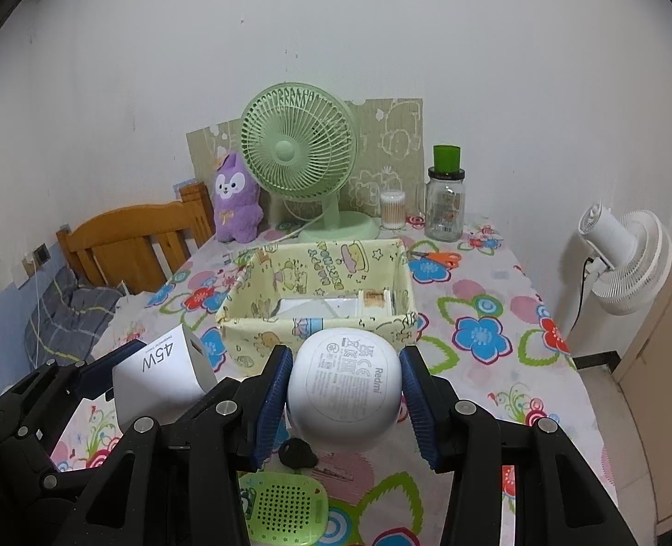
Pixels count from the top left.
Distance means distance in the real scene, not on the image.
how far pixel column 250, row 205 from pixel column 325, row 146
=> about 288mm
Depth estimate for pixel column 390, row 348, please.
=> about 113mm
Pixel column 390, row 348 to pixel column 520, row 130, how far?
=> about 675mm
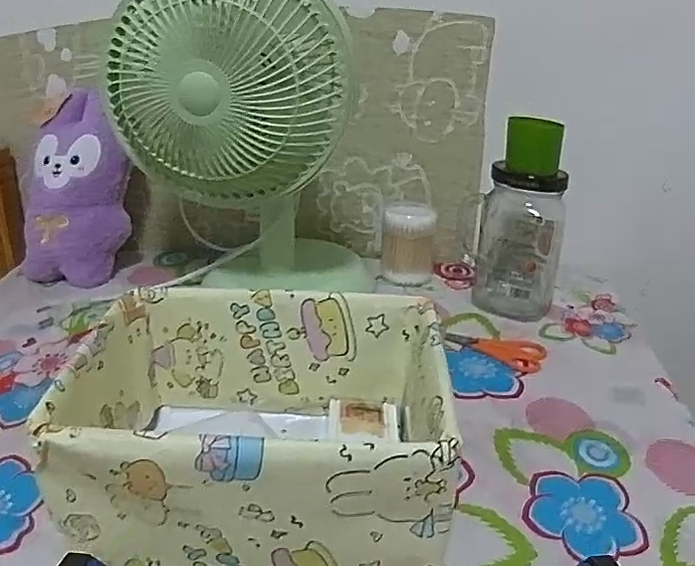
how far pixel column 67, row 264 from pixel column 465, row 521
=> about 498mm
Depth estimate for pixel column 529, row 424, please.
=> about 422mm
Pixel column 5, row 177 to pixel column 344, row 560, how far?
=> about 646mm
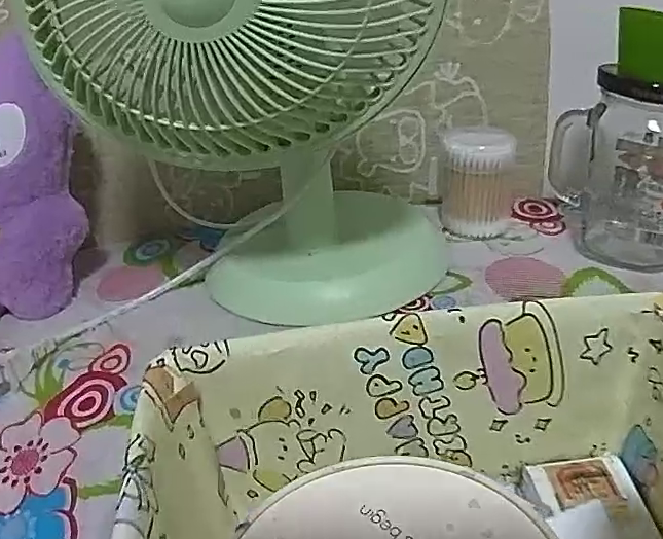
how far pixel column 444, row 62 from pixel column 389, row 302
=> about 224mm
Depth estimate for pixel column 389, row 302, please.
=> about 402mm
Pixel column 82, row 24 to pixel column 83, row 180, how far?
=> about 256mm
